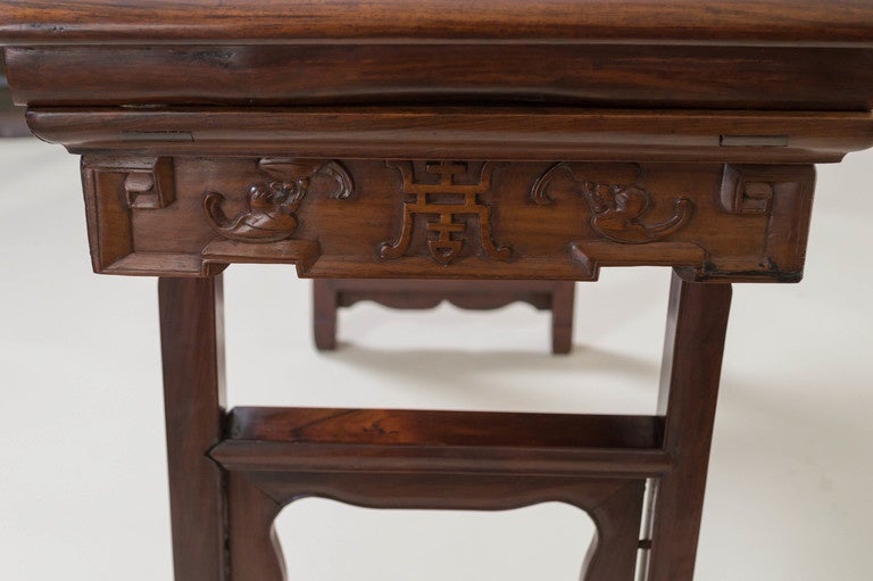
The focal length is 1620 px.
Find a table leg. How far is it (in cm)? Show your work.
Position in the image: (324, 314)
Opposite edges: (322, 279), (325, 350)
Apparent size = sqrt((325 - 322)^2 + (350 - 279)^2) = 71 px
Actual size ≈ 9.5 cm
Depth = focal length * actual size / apparent size = 1620 * 9.5 / 71 = 216.8 cm
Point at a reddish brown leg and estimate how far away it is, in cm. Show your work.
Position in the image: (562, 317)
Opposite edges: (560, 354), (564, 282)
Apparent size = sqrt((564 - 560)^2 + (354 - 282)^2) = 72 px
Actual size ≈ 9.5 cm
Depth = focal length * actual size / apparent size = 1620 * 9.5 / 72 = 213.8 cm
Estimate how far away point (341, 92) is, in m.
1.204
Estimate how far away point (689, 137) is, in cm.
121.8
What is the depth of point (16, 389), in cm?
203.6
